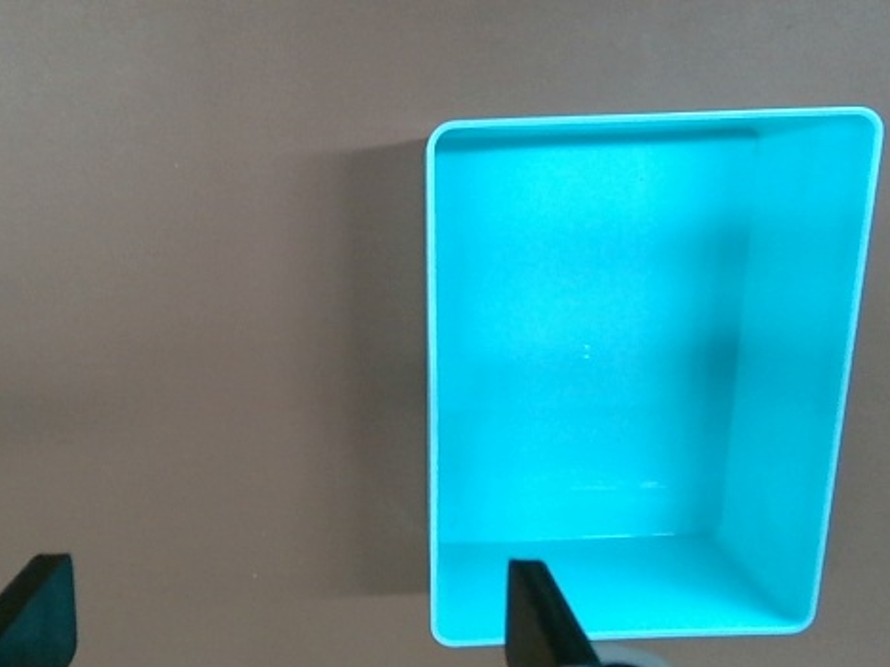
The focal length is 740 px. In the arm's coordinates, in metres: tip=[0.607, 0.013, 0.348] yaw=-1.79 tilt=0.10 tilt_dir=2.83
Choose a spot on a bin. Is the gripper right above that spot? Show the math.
Bin: at (587, 343)
Going straight down, the gripper lands at: (329, 284)
Gap right in the picture ≈ 0.180 m
Gap up in the picture ≈ -0.044 m
Picture right, in the arm's axes = (cos(yaw), sin(yaw)) = (cos(-1.79), sin(-1.79)) = (-0.217, -0.976)
Picture up, in the arm's axes = (-sin(yaw), cos(yaw)) = (0.976, -0.217)
Move = gap right · picture right + gap up · picture up = 0.180 · (-0.217, -0.976) + (-0.044) · (0.976, -0.217) = (-0.082, -0.166) m
Goal = tip + move = (0.607, 0.013) + (-0.082, -0.166) = (0.525, -0.153) m
Length of the move = √((-0.082)² + (-0.166)²) = 0.185 m
Lined up (within 0.02 m)? 0.185 ≥ 0.02, so no
